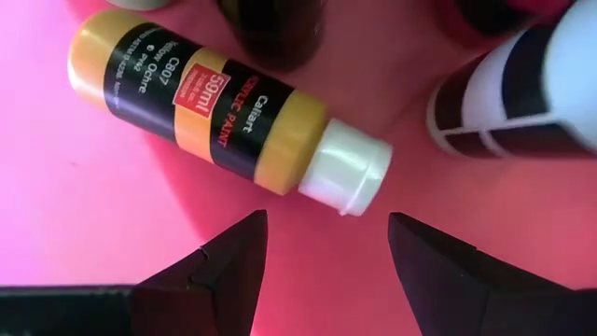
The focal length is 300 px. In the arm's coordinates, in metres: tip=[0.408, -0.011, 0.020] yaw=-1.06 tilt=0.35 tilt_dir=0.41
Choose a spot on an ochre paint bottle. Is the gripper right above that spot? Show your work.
Ochre paint bottle: pixel (224, 121)
Spot straight below the gripper: (326, 219)
Offset right in the picture ≈ -0.032 m
Offset up in the picture ≈ 0.033 m
Picture right, in the arm's axes = (cos(yaw), sin(yaw)) = (cos(-1.06), sin(-1.06)) = (0.489, -0.872)
Picture up, in the arm's axes = (-sin(yaw), cos(yaw)) = (0.872, 0.489)
Move = offset right × picture right + offset up × picture up = -0.032 × (0.489, -0.872) + 0.033 × (0.872, 0.489) = (0.013, 0.044) m
Goal = tip + move = (0.408, -0.011) + (0.013, 0.044) = (0.421, 0.033) m
Distance to move = √(0.013² + 0.044²) = 0.046 m
Lined up (within 0.02 m)? 0.046 ≥ 0.02, so no
